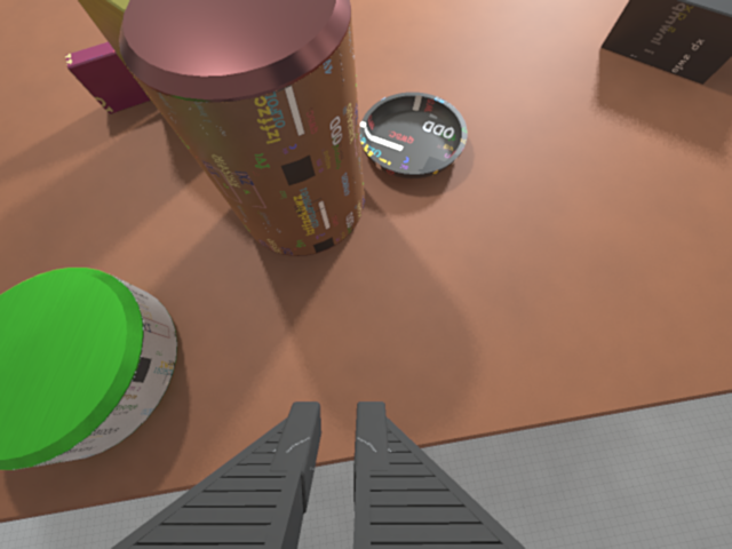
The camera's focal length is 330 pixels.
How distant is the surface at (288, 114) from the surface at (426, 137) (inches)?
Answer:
5.4 inches
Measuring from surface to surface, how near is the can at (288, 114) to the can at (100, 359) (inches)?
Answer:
2.3 inches
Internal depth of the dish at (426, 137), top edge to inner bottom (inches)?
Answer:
0.3 inches
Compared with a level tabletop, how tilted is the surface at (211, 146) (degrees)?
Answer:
90 deg
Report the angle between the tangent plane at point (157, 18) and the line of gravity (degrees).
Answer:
90 deg
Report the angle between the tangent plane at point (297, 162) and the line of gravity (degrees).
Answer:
0 deg
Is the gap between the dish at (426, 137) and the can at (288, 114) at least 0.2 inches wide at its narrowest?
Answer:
Yep
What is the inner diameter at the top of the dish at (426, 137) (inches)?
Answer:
2.4 inches
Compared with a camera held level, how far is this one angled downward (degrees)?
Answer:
68 deg
